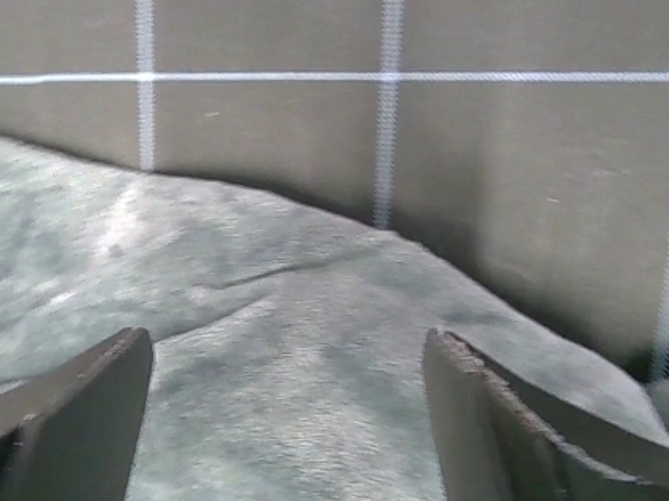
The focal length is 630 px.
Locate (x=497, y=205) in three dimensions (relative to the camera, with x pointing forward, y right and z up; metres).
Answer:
(0.234, 0.059, 0.017)

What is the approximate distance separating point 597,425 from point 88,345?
20.1 centimetres

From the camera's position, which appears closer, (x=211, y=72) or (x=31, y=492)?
(x=31, y=492)

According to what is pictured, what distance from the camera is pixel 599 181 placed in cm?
22.4

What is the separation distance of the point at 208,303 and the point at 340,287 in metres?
0.048

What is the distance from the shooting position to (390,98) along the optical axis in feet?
0.779

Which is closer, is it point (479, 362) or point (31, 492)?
point (31, 492)

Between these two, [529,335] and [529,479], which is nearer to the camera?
[529,479]

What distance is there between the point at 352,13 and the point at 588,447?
19.5 cm

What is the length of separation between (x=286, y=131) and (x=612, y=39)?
0.119 meters

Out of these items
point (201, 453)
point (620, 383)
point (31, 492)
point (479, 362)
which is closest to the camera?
point (31, 492)

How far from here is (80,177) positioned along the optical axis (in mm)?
262

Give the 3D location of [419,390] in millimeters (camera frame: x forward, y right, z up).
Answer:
(198, 26, -44)

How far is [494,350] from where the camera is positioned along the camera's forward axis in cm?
19.9

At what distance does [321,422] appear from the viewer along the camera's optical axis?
203 millimetres

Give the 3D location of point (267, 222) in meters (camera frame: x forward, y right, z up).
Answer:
(0.227, -0.025, 0.010)

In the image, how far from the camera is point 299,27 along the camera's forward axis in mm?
242

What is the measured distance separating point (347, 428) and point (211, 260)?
76 mm

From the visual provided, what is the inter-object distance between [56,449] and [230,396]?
0.434 feet

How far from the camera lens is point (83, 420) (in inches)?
3.75

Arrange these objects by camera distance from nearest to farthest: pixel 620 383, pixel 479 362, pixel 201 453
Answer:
1. pixel 479 362
2. pixel 620 383
3. pixel 201 453

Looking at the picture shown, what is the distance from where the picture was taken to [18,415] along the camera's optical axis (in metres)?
0.084

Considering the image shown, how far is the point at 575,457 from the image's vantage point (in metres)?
0.073
